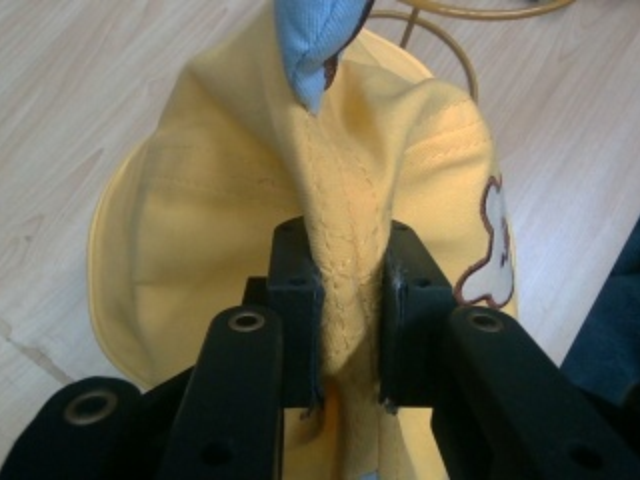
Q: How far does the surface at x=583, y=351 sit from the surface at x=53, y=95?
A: 51.1 centimetres
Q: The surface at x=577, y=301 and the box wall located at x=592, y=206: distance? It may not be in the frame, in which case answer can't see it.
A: can't see it
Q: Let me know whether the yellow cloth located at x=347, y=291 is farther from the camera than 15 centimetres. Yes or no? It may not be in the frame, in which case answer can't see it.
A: no
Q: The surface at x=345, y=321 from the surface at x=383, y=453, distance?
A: 2.8 centimetres
